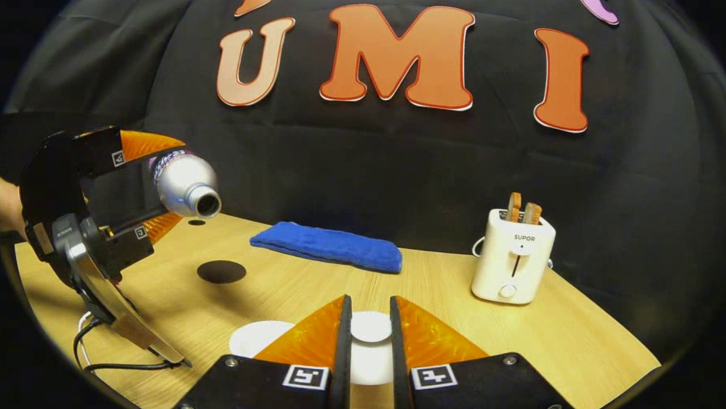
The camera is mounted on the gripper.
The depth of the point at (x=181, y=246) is 18.9 inches.
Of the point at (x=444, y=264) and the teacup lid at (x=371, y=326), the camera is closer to the teacup lid at (x=371, y=326).
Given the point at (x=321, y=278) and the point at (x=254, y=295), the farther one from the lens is the point at (x=321, y=278).
